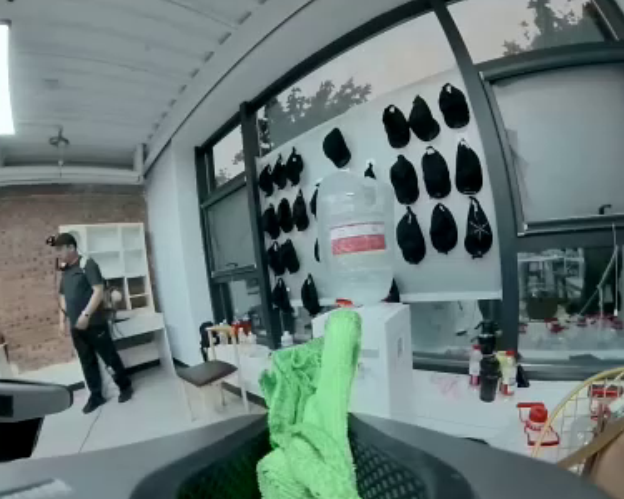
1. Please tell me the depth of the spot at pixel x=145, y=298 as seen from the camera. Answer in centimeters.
The camera is 298 cm from the spot at pixel x=145, y=298.
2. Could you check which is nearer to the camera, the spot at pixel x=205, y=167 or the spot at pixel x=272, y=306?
Looks like the spot at pixel x=272, y=306.
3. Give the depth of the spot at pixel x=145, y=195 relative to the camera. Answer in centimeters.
Roughly 340 cm from the viewpoint.
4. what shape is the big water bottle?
roughly cylindrical
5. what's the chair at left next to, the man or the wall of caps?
The chair stands between them, to the right of the man and in front of the window wall.
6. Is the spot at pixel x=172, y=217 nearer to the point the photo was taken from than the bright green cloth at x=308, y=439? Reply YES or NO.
NO
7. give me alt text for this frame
Wrist-camera view of a bright room with a green cloth up close, rows of black caps on a wall panel and a man standing at left.
